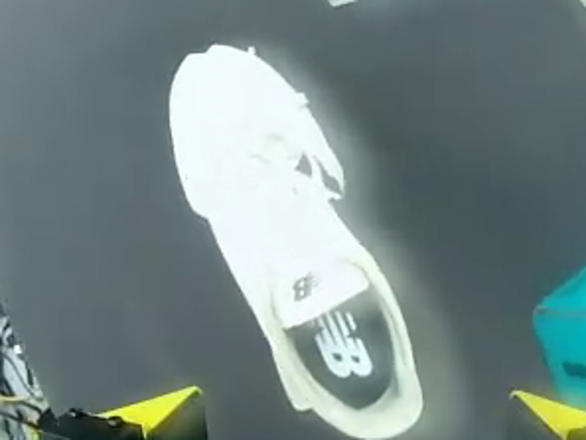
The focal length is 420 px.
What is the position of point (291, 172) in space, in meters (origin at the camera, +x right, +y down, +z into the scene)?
(-0.001, -0.027, 0.242)

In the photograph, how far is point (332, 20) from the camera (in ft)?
1.144

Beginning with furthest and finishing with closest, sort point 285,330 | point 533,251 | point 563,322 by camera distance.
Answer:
point 533,251 → point 563,322 → point 285,330

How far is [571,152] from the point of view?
1.126 feet

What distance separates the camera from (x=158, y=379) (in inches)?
11.64

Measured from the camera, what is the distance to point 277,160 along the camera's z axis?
0.805 feet

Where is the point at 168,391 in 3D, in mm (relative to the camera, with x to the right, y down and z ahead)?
(-100, 129, 294)

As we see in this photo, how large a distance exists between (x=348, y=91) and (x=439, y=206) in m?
0.123

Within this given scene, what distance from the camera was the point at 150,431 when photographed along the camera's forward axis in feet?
0.268

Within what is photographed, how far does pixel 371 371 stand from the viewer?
0.265 m

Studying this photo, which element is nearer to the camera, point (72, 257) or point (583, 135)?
point (72, 257)

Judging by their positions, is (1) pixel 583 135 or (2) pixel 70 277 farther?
(1) pixel 583 135

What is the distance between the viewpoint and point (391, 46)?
13.69 inches

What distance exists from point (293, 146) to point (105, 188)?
0.168 m

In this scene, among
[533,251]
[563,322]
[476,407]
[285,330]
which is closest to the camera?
[285,330]

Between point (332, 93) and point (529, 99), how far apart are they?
0.197 meters

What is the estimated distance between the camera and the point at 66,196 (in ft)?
1.031

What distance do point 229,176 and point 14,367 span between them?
1.032 metres

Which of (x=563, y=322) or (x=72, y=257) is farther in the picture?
(x=72, y=257)

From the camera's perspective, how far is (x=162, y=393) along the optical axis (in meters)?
0.294

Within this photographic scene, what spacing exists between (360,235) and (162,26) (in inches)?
10.18

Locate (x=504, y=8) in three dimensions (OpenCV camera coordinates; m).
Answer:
(0.216, -0.234, 0.365)

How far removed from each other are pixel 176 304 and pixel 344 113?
202 millimetres
